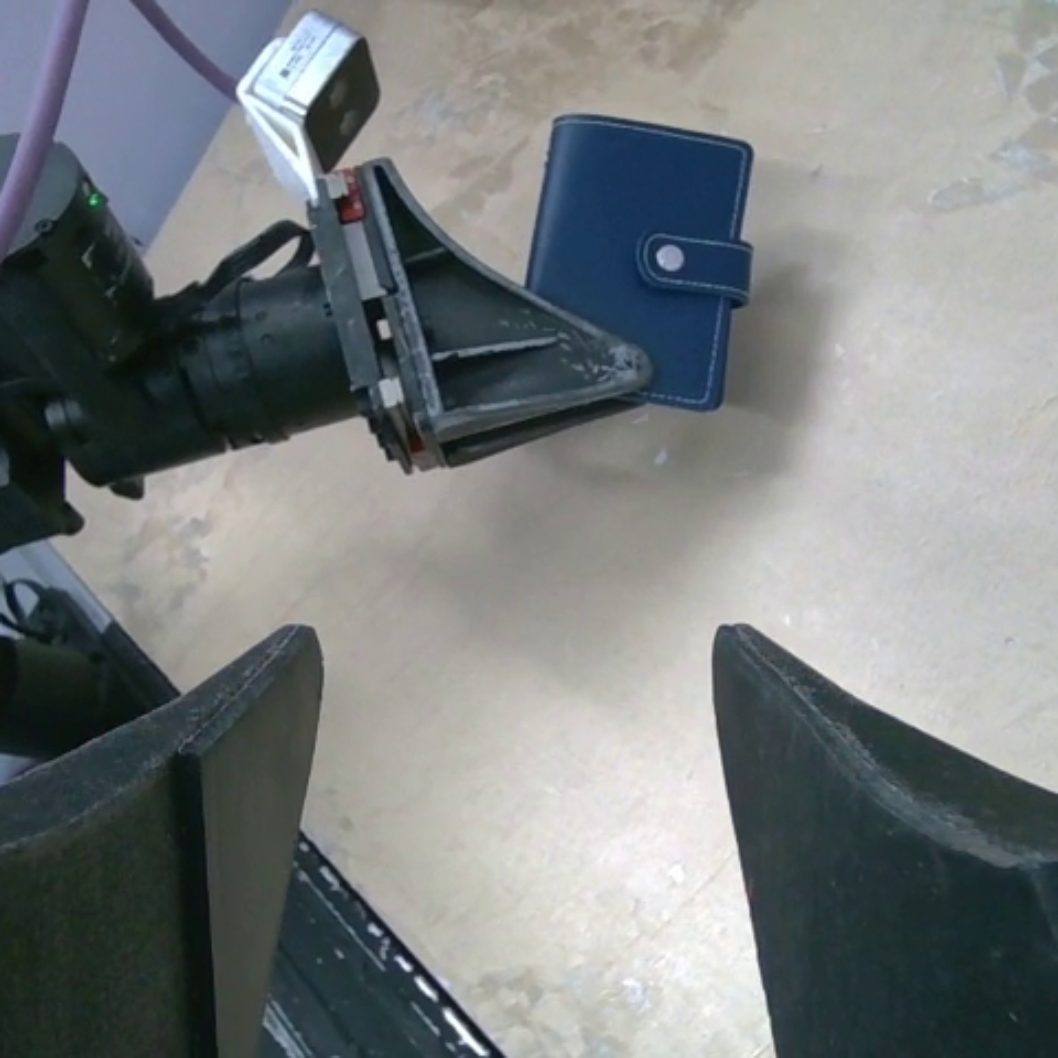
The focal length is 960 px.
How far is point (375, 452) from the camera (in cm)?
49.8
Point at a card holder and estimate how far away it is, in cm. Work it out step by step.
Position in the image: (640, 258)
Edge pixels: (531, 240), (750, 281)
Size in pixels = √((750 − 531)² + (281 − 240)²) = 223 px
Real size ≈ 7.9 cm
Depth = focal length × real size ÷ size in pixels = 960 × 7.9 ÷ 223 = 34.0 cm
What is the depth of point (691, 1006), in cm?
32.8
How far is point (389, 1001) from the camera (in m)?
0.39
